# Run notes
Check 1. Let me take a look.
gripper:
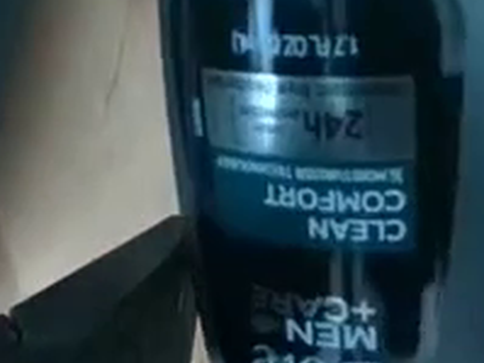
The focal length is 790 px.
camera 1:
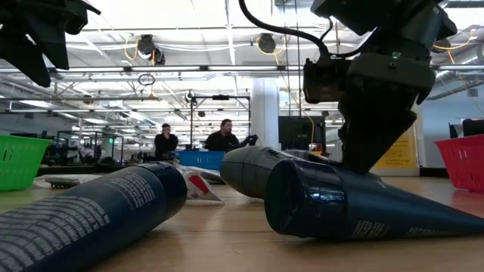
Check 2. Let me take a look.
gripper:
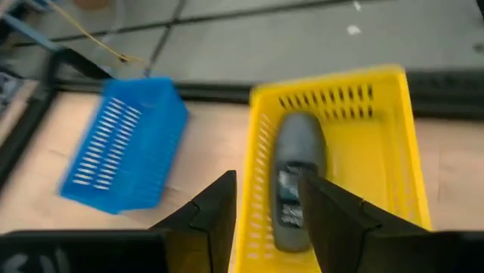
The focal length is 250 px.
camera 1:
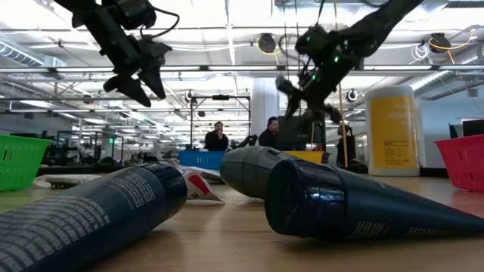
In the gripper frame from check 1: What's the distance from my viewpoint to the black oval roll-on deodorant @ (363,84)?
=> approx. 0.078 metres
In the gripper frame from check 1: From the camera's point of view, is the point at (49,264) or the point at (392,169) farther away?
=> the point at (49,264)
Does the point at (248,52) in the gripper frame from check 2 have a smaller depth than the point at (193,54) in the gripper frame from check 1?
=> nope
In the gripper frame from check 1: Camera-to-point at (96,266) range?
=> approx. 0.090 metres
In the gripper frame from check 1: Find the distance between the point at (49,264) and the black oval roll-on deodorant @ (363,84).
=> approx. 0.065 metres
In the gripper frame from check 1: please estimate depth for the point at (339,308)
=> approx. 0.085 metres
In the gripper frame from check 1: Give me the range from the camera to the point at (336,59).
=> approx. 0.077 metres
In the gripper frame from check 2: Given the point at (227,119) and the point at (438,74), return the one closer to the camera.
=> the point at (438,74)
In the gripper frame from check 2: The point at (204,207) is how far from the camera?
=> approx. 0.069 metres
